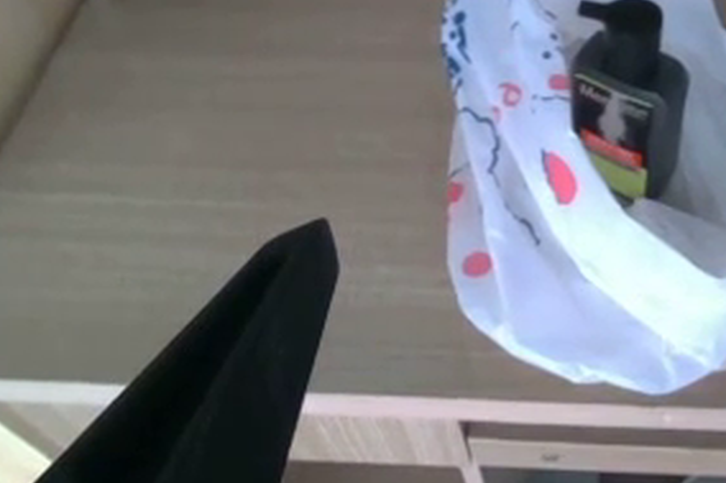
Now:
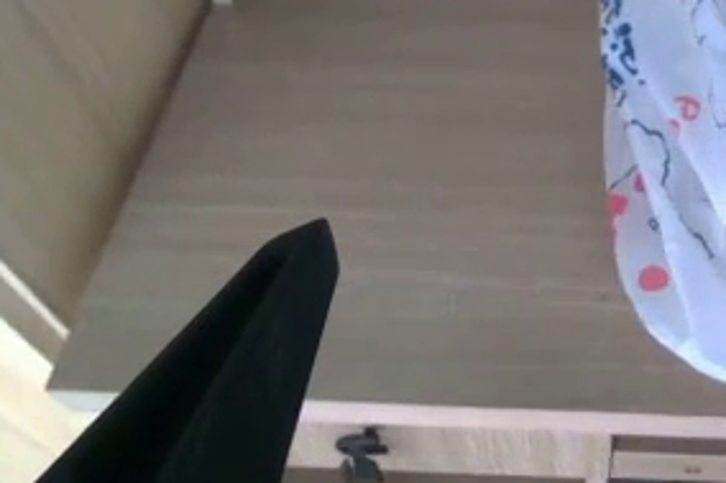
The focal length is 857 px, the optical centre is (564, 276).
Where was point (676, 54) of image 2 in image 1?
[503, 42]
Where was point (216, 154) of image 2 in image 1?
[74, 144]
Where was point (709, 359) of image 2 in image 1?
[522, 343]
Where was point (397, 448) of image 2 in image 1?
hidden
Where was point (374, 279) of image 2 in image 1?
[217, 267]
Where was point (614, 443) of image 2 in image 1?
[465, 430]
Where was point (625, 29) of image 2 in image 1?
[459, 17]
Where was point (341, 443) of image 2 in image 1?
hidden
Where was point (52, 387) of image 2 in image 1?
out of view
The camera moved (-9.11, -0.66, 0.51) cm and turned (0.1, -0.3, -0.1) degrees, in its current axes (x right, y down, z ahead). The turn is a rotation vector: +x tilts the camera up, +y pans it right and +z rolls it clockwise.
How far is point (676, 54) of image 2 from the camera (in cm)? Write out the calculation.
In image 1: (503, 42)
Lens distortion: small
Without the rotation = (503, 42) rotated by (-0.1, 0.3, 0.1) degrees = (508, 44)
Shift in x = 508 - 676 = -168 px
Pixels from centre = 508 - 564 = -56 px
Depth = (focal length · move right - pixels from centre · move ahead) / shift = (857 · (-9.11) - (-56) · 0.51) / (-168) = (-7807.27 - (-28.56)) / (-168) = -7778.71 / (-168) = 46.3 cm
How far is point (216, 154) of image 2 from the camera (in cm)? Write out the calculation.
In image 1: (74, 144)
Lens distortion: small
Without the rotation = (74, 144) rotated by (-0.1, 0.3, 0.1) degrees = (80, 145)
Shift in x = 80 - 216 = -136 px
Pixels from centre = 80 - 564 = -484 px
Depth = (focal length · move right - pixels from centre · move ahead) / shift = (857 · (-9.11) - (-484) · 0.51) / (-136) = (-7807.27 - (-246.84)) / (-136) = -7560.43 / (-136) = 55.6 cm
